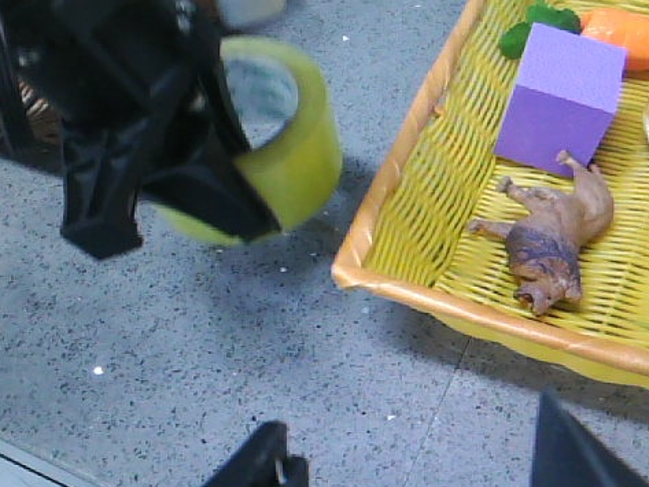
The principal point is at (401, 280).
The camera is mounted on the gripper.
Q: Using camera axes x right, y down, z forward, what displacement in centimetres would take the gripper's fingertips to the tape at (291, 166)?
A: (-5.7, -8.8, 21.5)
